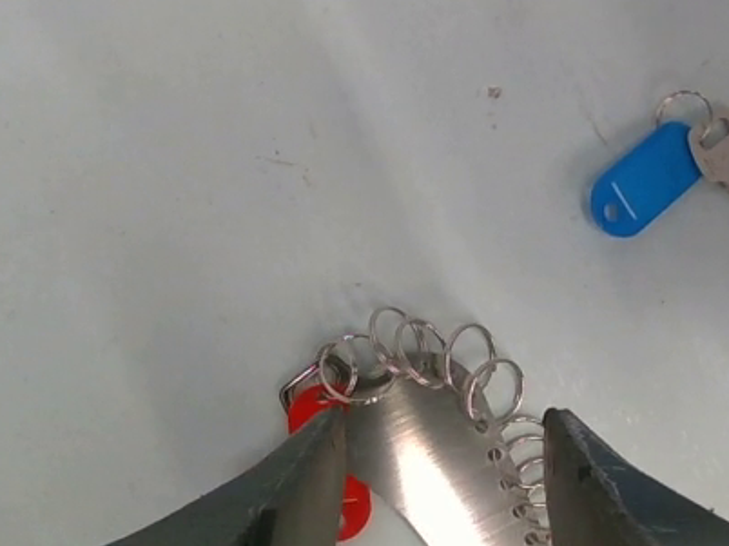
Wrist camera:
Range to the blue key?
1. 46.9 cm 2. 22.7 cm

2

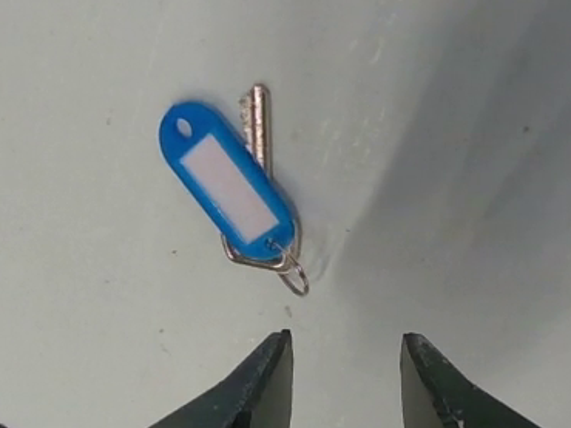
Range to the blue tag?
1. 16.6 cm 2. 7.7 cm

1

